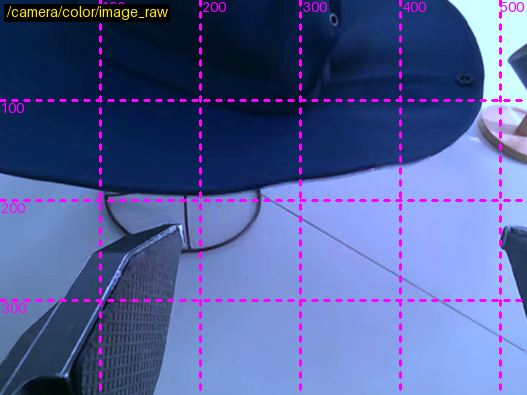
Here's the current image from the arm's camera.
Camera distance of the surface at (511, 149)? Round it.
0.62 metres
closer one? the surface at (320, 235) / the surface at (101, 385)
The surface at (101, 385)
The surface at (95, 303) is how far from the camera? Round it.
0.07 metres
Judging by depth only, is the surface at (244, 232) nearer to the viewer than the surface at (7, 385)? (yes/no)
No
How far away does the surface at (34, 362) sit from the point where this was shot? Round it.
0.06 metres
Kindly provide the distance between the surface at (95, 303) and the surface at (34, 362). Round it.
0.01 metres
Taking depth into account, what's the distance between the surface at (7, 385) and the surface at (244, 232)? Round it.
0.38 metres
